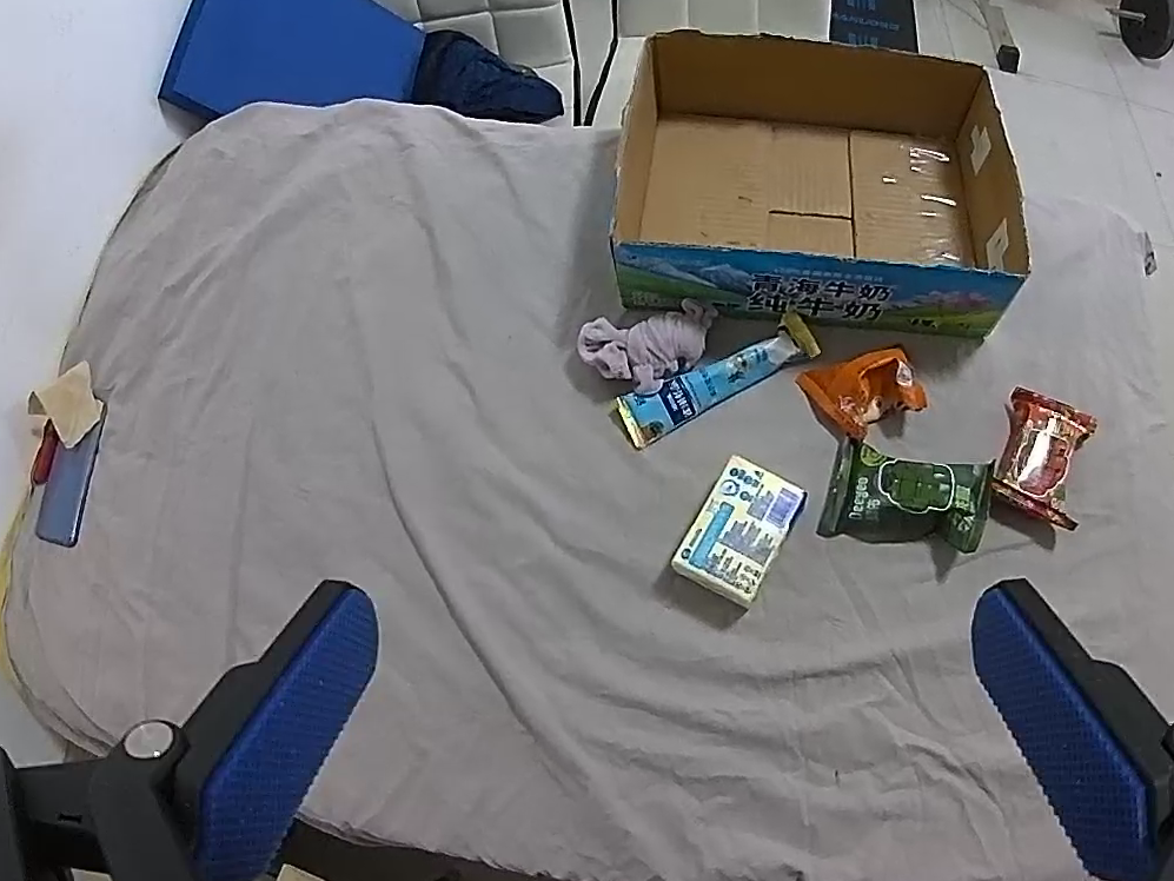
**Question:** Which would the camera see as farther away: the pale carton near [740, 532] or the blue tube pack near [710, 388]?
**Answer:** the blue tube pack

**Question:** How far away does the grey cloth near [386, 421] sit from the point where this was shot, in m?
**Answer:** 0.562m

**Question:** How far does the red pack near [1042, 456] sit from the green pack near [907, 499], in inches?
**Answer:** 4.9in

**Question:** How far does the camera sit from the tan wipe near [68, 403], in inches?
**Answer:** 21.3in

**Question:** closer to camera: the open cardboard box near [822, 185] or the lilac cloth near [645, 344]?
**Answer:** the lilac cloth

